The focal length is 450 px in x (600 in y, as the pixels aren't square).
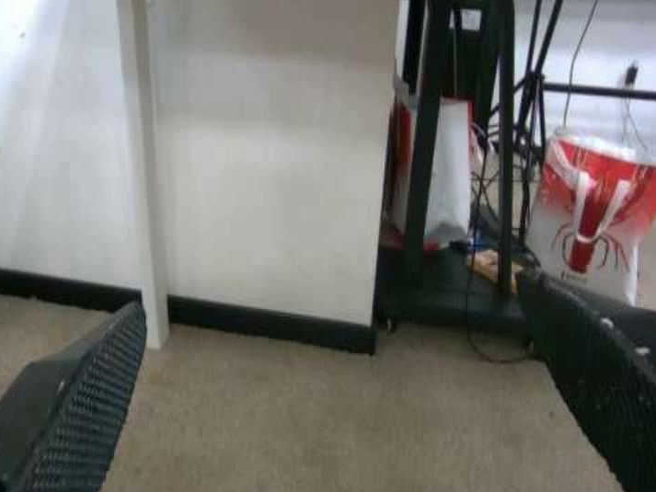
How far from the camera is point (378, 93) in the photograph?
2.644 feet

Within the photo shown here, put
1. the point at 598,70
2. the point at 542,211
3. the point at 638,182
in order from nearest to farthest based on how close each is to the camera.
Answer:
the point at 638,182, the point at 542,211, the point at 598,70

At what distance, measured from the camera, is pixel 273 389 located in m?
0.811

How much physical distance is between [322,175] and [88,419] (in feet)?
2.552

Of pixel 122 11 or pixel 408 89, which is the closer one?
pixel 122 11

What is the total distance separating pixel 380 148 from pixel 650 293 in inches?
39.44

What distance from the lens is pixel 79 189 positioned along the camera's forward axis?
88.9 centimetres

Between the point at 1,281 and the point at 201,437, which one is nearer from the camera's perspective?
the point at 201,437

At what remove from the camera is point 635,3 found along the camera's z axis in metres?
2.609

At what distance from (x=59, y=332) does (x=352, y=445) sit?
626mm

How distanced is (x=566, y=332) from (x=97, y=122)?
925 mm

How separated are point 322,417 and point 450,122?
1.922 feet

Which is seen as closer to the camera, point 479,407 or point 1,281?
point 479,407

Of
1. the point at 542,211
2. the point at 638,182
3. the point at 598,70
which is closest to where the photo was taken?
the point at 638,182

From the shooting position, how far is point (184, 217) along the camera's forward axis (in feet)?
2.912

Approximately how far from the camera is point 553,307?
0.350 ft

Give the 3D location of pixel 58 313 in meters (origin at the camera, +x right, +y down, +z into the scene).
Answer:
(-0.592, 0.111, 0.930)

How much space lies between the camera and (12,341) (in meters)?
0.834

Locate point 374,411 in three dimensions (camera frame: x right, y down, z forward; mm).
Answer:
(81, 221, 797)

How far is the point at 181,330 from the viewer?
0.930 metres

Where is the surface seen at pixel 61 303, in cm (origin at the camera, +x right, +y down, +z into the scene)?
(-60.1, 9.8, 95.5)

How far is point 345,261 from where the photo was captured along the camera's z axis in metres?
0.892

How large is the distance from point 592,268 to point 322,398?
2.847 feet
